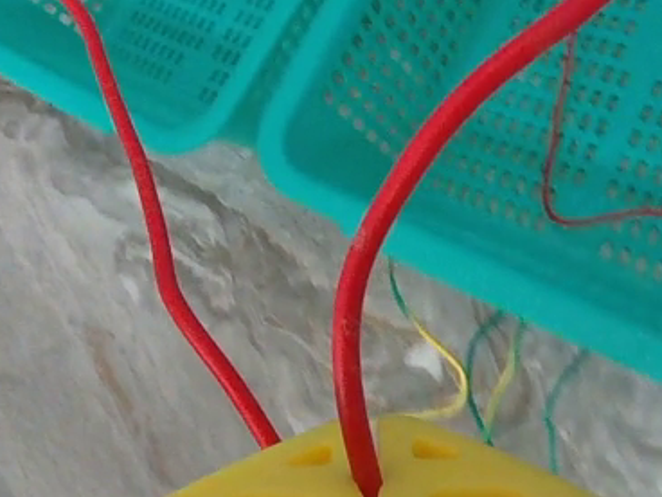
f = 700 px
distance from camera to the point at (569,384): 34.4 centimeters
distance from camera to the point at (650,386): 32.9 centimeters
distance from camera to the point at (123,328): 45.6 centimeters
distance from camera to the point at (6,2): 47.3 centimeters
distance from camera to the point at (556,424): 34.2 centimeters
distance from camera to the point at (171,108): 45.9 centimeters
